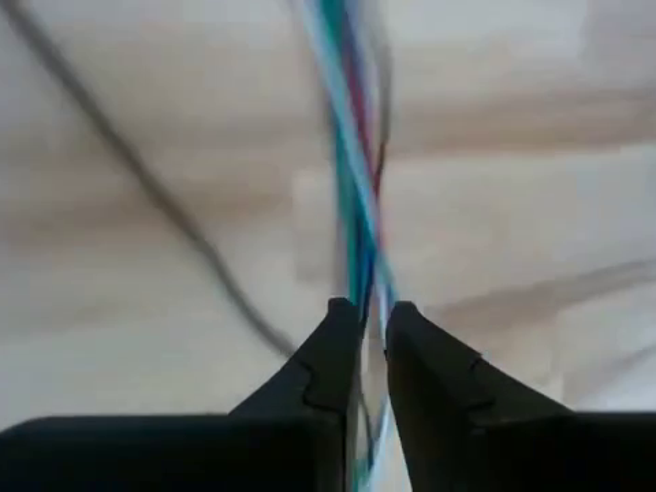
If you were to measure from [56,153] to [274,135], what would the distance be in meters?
0.065

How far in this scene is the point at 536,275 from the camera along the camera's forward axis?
0.228 m

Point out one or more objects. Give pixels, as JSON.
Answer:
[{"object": "cables", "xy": [354, 178]}]

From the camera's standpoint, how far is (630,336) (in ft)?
0.933

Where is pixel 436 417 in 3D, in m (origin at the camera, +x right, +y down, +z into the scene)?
(0.017, 0.027, 0.069)

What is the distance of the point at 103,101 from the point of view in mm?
128

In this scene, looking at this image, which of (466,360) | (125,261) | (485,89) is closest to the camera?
(466,360)

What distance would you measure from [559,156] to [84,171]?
0.207 metres

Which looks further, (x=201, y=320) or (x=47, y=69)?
(x=201, y=320)

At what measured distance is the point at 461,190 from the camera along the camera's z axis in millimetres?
194

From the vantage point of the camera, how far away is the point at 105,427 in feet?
0.112

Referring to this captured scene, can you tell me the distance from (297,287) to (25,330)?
88mm

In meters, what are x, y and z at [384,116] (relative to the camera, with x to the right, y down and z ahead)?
(0.022, -0.049, 0.169)

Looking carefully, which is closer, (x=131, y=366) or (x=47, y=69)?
(x=47, y=69)

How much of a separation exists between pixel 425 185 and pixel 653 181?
16.9cm

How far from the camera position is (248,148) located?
5.87 inches

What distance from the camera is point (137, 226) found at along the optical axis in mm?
140

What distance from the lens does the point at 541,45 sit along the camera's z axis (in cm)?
19.5
